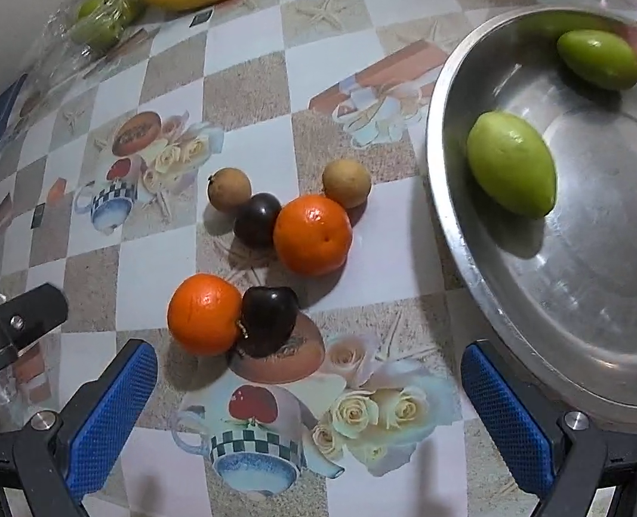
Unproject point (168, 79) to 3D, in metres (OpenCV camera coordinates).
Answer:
(-0.124, -0.148, 0.259)

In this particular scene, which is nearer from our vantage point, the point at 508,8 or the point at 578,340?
the point at 578,340

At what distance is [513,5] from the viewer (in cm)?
19.0

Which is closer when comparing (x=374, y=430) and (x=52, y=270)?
(x=374, y=430)

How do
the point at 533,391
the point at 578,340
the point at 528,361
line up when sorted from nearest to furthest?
the point at 533,391
the point at 528,361
the point at 578,340

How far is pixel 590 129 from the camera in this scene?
15.9 centimetres

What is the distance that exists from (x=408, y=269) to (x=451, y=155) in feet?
0.188

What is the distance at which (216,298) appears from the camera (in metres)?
0.161

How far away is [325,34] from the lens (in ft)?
0.736

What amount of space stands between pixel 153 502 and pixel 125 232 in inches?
7.13

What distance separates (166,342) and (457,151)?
185 mm

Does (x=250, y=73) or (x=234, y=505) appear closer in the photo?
(x=234, y=505)

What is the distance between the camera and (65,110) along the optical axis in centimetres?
30.2

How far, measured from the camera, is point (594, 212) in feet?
0.491

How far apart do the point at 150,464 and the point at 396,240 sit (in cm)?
19.1

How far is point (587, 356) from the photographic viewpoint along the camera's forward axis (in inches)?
5.18

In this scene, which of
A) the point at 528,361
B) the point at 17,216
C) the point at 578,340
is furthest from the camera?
the point at 17,216

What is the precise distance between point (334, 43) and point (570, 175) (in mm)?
173

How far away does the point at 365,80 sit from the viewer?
206 mm

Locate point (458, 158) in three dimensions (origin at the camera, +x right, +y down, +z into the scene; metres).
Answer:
(0.064, -0.045, 0.155)

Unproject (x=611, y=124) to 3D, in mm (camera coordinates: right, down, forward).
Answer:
(175, -76, 155)

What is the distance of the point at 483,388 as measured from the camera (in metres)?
0.094

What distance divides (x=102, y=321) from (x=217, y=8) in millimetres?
288
